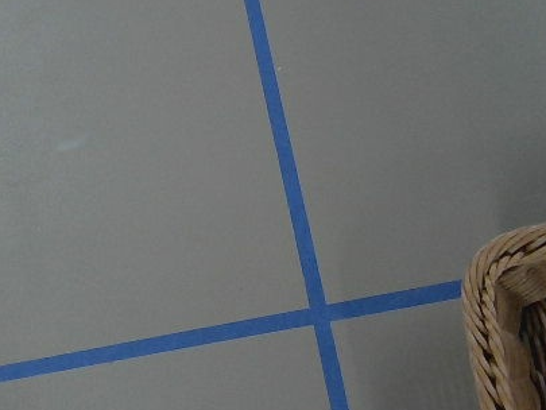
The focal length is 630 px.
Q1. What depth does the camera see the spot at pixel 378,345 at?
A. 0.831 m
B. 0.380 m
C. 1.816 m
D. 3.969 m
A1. B. 0.380 m

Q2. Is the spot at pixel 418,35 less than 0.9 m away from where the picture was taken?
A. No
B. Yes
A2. B. Yes

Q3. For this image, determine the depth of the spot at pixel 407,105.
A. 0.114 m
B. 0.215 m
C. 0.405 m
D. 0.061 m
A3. C. 0.405 m

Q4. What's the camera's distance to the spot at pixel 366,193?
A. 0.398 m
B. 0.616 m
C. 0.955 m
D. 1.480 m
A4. A. 0.398 m

